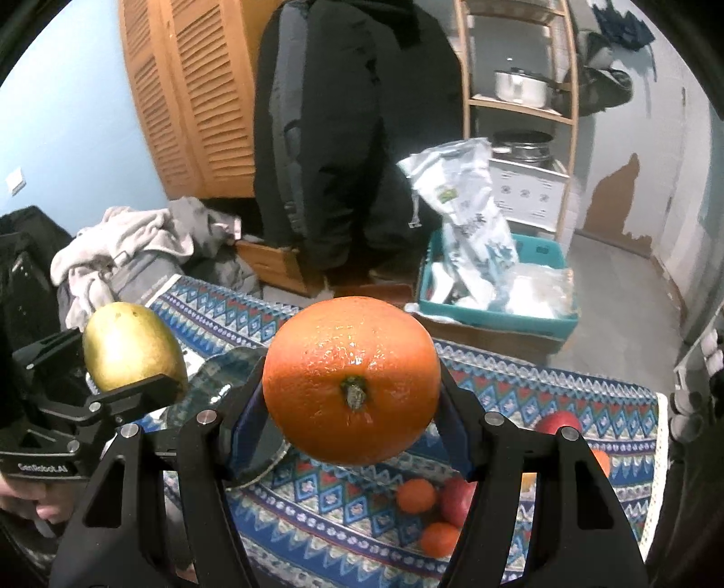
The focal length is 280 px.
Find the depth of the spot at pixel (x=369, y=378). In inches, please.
Around 2.9 inches.

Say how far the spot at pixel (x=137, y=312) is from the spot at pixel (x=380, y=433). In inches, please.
Around 5.6 inches.

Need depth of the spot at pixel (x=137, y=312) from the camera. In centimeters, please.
Around 12.4 centimeters.

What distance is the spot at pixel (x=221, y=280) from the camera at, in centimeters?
Around 97.1 centimeters.

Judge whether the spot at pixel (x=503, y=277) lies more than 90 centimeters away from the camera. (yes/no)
No.

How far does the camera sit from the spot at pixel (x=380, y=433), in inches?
Around 2.9 inches.

